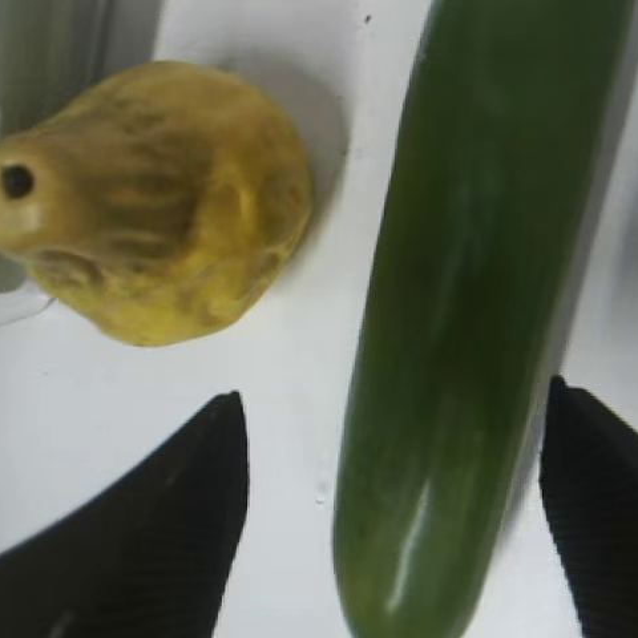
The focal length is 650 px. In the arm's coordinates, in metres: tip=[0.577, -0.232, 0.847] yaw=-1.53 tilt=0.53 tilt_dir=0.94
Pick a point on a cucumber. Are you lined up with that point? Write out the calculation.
Cucumber: at (485, 306)
Spot straight below the gripper: (425, 409)
Offset right in the image ≈ 0.013 m
Offset up in the image ≈ 0.021 m
Image right, in the arm's axes = (cos(yaw), sin(yaw)) = (cos(-1.53), sin(-1.53)) = (0.041, -0.999)
Image up, in the arm's axes = (-sin(yaw), cos(yaw)) = (0.999, 0.041)
Move = offset right · image right + offset up · image up = 0.013 · (0.041, -0.999) + 0.021 · (0.999, 0.041) = (0.022, -0.012) m
Target = tip + move = (0.577, -0.232) + (0.022, -0.012) = (0.599, -0.244) m
Length of the move = √(0.022² + (-0.012)²) = 0.025 m
Lined up (within 0.02 m)? 0.025 ≥ 0.02, so no
